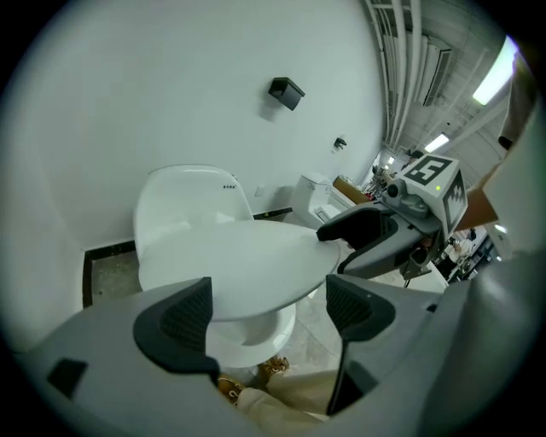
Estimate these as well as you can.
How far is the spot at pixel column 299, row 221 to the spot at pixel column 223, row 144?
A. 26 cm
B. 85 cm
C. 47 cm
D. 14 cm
B
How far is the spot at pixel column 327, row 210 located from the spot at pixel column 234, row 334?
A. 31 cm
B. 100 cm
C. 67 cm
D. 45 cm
B
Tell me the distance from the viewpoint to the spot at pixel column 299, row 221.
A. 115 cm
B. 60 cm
A
